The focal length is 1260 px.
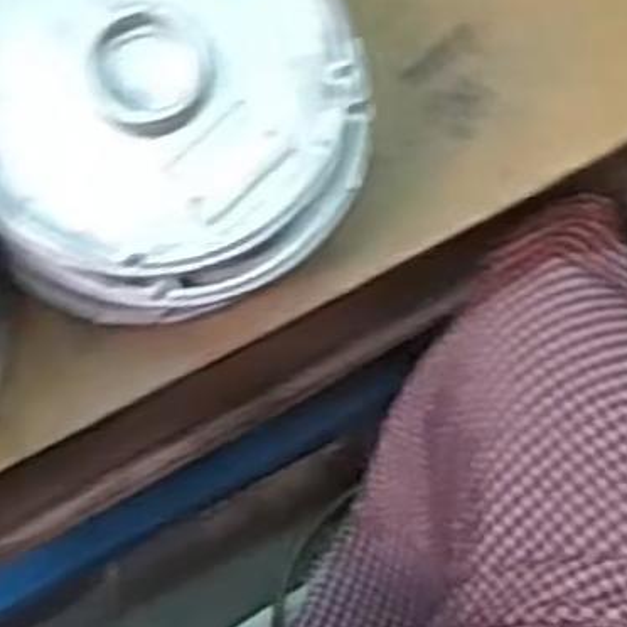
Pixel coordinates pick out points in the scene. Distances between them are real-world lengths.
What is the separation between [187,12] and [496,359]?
27.1 centimetres

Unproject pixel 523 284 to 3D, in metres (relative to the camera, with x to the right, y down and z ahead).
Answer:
(0.113, -0.016, 0.670)

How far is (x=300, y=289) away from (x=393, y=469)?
26.7 centimetres

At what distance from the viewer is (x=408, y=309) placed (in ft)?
2.515

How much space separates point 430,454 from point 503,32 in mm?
270

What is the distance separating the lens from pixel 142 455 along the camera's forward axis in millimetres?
782

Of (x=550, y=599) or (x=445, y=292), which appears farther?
(x=445, y=292)

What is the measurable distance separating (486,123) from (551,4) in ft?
0.221

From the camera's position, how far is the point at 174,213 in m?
0.440

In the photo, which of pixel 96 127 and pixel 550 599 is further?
pixel 550 599

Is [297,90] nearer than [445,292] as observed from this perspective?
Yes

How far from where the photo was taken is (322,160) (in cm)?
44.5

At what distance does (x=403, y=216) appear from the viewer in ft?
1.728

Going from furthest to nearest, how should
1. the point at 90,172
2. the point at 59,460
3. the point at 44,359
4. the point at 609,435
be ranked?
the point at 59,460, the point at 609,435, the point at 44,359, the point at 90,172

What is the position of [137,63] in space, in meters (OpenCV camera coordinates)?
(-0.060, -0.086, 0.443)

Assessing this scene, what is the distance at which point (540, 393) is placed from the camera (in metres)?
0.624

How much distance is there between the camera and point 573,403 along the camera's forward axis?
61.5 cm

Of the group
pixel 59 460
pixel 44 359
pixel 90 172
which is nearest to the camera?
pixel 90 172

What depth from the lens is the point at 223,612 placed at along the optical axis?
3.786 ft

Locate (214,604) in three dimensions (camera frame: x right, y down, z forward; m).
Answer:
(-0.089, 0.265, 1.154)

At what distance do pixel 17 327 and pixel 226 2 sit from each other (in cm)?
16.1

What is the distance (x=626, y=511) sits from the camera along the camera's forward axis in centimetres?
57.9

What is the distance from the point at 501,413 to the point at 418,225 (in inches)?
5.68
